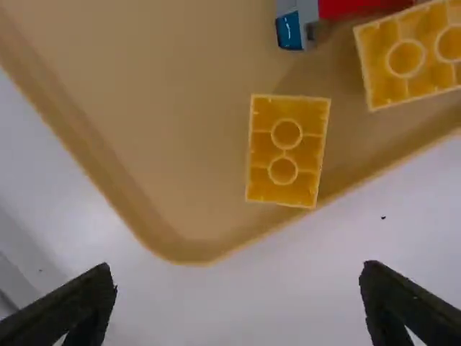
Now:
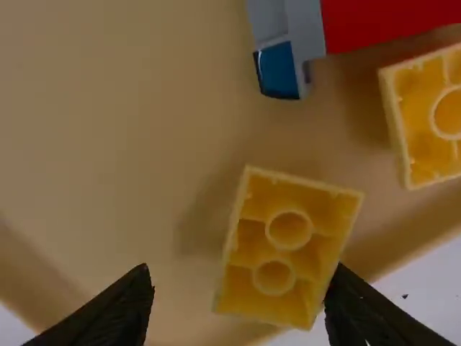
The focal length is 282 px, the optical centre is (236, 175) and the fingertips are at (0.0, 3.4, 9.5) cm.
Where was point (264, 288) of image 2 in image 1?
[278, 181]
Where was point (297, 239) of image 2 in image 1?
[294, 141]
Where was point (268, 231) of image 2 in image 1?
[273, 138]
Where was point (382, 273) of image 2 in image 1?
[362, 182]
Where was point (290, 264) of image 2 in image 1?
[292, 160]
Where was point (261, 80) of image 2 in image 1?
[279, 37]
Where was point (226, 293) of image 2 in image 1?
[253, 187]
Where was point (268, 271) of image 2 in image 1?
[277, 169]
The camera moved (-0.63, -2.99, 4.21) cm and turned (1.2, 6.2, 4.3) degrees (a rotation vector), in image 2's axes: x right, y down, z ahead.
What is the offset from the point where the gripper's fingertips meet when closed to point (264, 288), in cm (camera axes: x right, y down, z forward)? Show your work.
Match in image 1: (278, 181)
Lens distortion: small
Without the rotation = (278, 181) rotated by (-1.2, -6.2, -4.3) degrees = (248, 185)
Parallax in y = 185 - 288 = -103 px
Pixels from centre = 185 - 175 = 10 px
Depth = (focal length * move down - pixels from centre * move ahead) / parallax = (282 * (-2.99) - 10 * 4.21) / (-103) = (-843.18 - 42.1) / (-103) = -885.28 / (-103) = 8.6 cm
Right of the camera = (x - centre x) * depth / focal length = (264 - 236) * 8.6 / 282 = 0.9 cm
Down from the camera = (y - centre y) * depth / focal length = (288 - 175) * 8.6 / 282 = 3.4 cm
From the fingertips = (right, down, depth) - fingertips = (0.9, 3.4, 8.6) - (0.0, 3.4, 9.5) = (0.9, 0.0, -0.9) cm
Between the fingers? yes
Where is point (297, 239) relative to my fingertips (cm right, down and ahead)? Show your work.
Match in image 1: (294, 141)
Lens distortion: small
Without the rotation = (294, 141) rotated by (-1.2, -6.2, -4.3) degrees = (260, 144)
Parallax in y = 144 - 239 = -95 px
Pixels from centre = 144 - 175 = -31 px
Depth = (focal length * move down - pixels from centre * move ahead) / parallax = (282 * (-2.99) - (-31) * 4.21) / (-95) = (-843.18 - (-130.51)) / (-95) = -712.67 / (-95) = 7.5 cm
Right of the camera = (x - centre x) * depth / focal length = (297 - 236) * 7.5 / 282 = 1.6 cm
Down from the camera = (y - centre y) * depth / focal length = (239 - 175) * 7.5 / 282 = 1.7 cm
From the fingertips = (right, down, depth) - fingertips = (1.6, 1.7, 7.5) - (0.0, 3.4, 9.5) = (1.6, -1.7, -2.0) cm
Between the fingers? no
